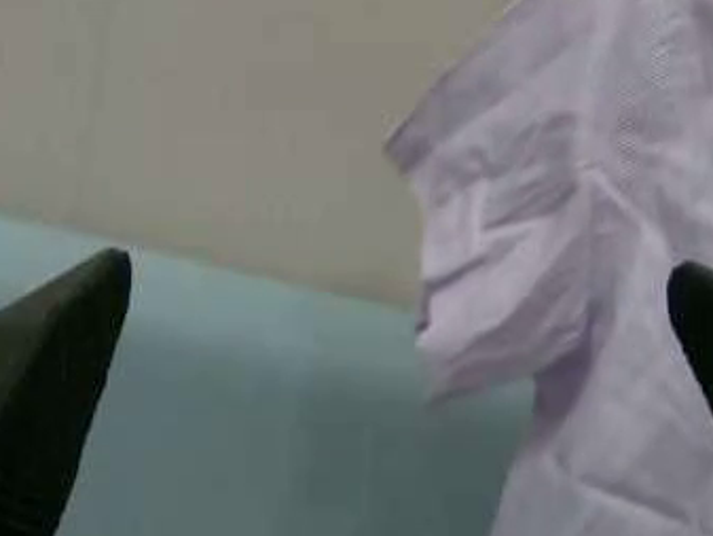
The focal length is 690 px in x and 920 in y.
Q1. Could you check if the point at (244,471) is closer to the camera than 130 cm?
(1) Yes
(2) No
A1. (1) Yes

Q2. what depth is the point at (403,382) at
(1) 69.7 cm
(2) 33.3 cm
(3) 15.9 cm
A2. (1) 69.7 cm

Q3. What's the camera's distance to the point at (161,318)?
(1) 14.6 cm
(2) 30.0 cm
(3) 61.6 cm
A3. (3) 61.6 cm

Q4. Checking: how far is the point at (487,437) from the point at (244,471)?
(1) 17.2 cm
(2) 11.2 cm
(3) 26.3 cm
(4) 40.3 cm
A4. (3) 26.3 cm

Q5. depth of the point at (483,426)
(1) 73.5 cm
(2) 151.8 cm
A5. (1) 73.5 cm

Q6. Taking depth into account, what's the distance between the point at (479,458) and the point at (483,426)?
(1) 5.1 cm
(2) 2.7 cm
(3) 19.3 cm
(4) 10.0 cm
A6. (2) 2.7 cm

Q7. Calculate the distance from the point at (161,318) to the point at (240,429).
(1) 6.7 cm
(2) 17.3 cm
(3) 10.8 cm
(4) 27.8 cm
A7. (3) 10.8 cm

